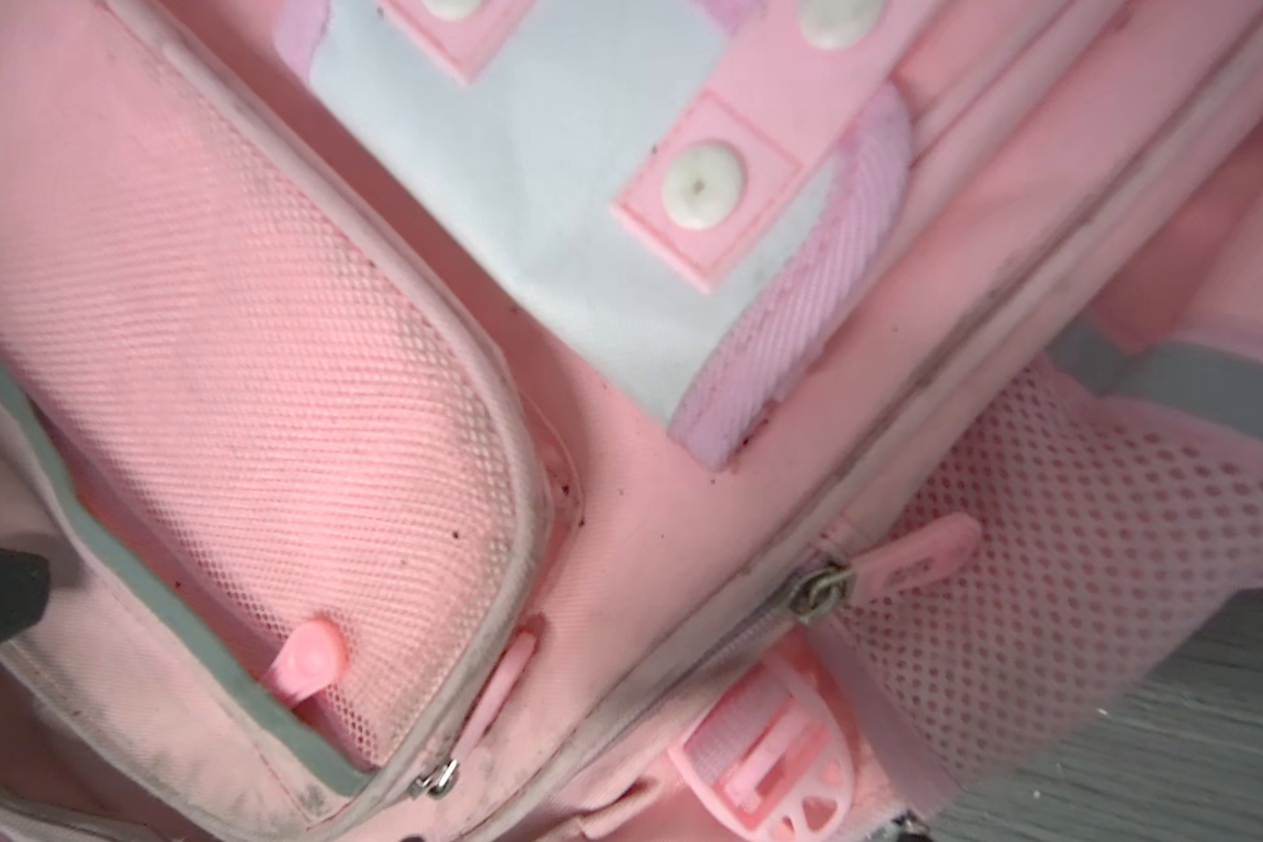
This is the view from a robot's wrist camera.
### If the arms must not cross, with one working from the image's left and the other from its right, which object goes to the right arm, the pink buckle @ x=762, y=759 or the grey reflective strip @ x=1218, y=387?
the grey reflective strip

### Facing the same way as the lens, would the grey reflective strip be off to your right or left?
right

